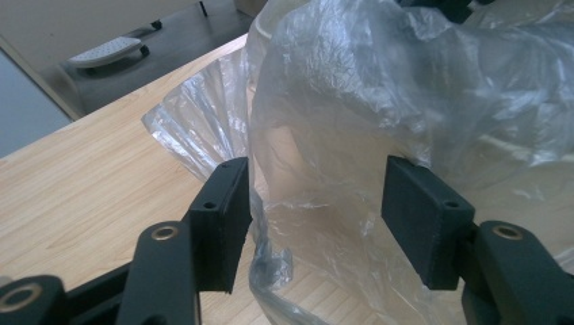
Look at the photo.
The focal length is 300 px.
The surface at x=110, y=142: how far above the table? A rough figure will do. 0.00 m
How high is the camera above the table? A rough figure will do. 0.21 m
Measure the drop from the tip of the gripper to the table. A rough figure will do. 0.12 m
